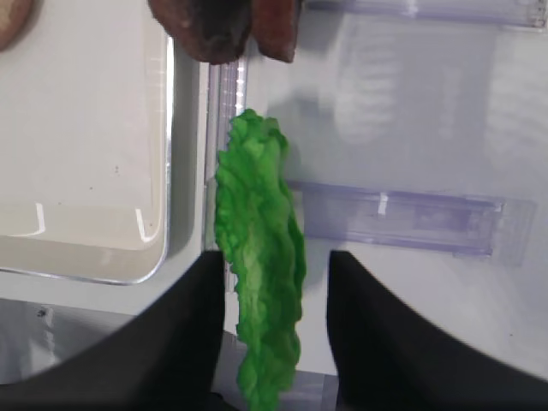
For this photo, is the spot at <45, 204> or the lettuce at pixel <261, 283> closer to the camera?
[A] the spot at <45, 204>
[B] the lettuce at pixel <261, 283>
B

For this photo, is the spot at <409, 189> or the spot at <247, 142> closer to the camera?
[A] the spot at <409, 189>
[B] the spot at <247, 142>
B

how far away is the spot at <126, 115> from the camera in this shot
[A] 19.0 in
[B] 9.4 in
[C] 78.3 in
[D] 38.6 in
B

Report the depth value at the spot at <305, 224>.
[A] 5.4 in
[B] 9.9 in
B

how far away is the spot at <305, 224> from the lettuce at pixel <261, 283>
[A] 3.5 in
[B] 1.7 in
A

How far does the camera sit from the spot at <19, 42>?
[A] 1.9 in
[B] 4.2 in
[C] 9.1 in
C

